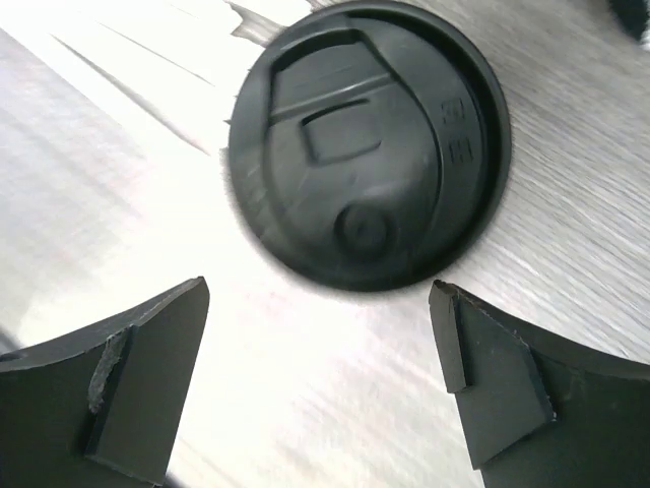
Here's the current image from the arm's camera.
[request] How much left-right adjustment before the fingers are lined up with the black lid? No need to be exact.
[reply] 15 millimeters to the right
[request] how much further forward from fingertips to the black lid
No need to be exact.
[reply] approx. 9 millimeters
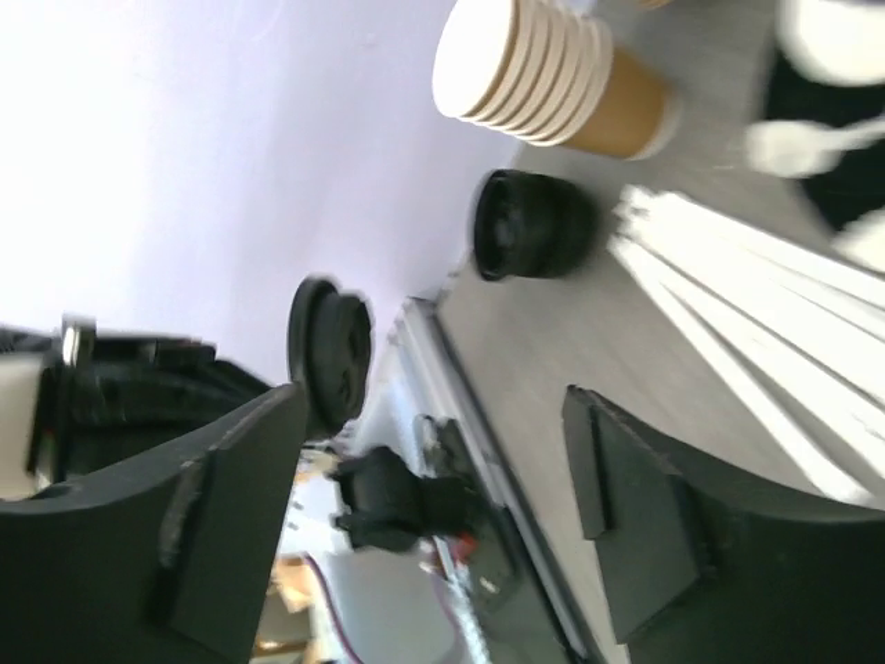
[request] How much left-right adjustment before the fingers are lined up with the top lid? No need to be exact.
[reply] 24 millimeters to the right
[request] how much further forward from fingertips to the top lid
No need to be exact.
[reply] approx. 287 millimeters
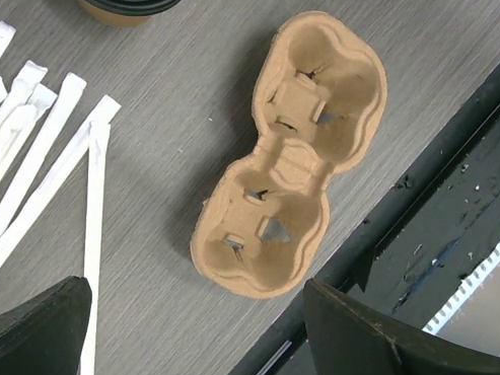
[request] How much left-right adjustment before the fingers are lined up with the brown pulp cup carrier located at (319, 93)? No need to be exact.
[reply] 101 millimeters to the right
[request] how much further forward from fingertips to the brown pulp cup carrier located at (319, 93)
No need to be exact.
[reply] approx. 222 millimeters
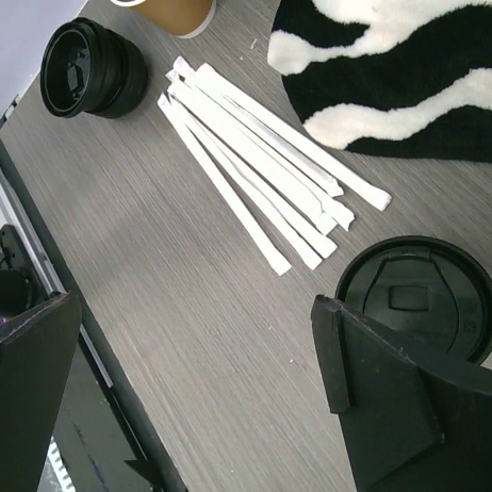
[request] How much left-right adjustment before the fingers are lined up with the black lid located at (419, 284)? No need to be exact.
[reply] 123 millimeters to the right
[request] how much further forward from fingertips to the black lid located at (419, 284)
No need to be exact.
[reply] approx. 54 millimeters
